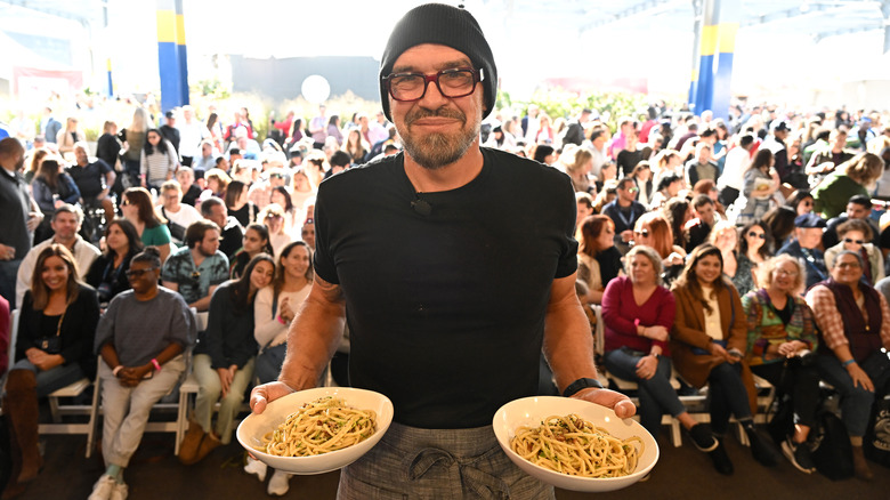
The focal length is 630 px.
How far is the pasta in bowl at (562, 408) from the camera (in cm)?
128.3
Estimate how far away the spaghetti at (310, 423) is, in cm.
129.0
